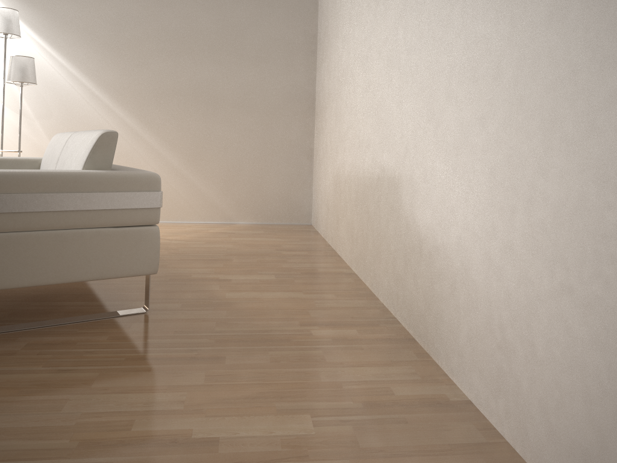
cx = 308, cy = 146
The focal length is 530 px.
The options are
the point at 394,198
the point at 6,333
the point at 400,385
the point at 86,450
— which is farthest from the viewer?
the point at 394,198

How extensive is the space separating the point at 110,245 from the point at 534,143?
4.88ft

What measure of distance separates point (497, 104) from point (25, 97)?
427 cm

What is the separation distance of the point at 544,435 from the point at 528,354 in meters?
0.16

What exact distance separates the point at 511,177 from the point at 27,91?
4353 mm

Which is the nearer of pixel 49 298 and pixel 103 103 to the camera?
pixel 49 298

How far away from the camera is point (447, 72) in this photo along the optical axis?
67.4 inches

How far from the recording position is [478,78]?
4.86 ft

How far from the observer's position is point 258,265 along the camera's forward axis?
3.07m

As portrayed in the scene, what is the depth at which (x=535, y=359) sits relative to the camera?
3.80 ft

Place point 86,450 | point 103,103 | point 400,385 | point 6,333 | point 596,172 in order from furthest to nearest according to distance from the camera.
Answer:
point 103,103, point 6,333, point 400,385, point 86,450, point 596,172

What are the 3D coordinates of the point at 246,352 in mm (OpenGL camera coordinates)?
(-206, -685, -1756)

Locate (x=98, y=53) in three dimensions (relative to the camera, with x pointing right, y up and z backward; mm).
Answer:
(-1817, 810, -4565)

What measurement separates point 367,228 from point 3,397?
173cm

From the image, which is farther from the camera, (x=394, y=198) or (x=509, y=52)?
(x=394, y=198)

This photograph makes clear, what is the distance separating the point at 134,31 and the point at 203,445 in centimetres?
401

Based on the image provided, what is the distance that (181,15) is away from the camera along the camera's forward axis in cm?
465

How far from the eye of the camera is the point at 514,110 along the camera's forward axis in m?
1.28

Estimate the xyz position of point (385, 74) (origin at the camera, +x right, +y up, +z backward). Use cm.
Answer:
(36, 34, -246)

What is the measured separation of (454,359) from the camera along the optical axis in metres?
1.58

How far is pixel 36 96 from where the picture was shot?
450 centimetres

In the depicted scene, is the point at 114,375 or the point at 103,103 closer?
the point at 114,375

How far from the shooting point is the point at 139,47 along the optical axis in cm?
461
